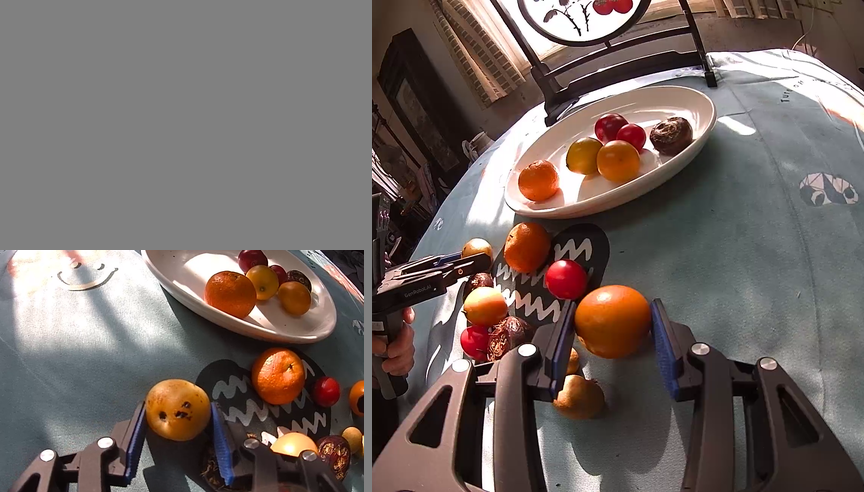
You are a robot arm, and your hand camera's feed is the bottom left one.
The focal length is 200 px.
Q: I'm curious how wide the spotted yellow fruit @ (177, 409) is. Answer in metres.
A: Something like 0.036 m.
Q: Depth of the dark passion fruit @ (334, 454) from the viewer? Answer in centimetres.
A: About 10.1 cm.
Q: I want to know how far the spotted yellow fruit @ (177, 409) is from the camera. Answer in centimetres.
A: Roughly 10.1 cm from the viewpoint.
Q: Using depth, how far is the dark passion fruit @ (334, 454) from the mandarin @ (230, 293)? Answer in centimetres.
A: roughly 15.4 cm
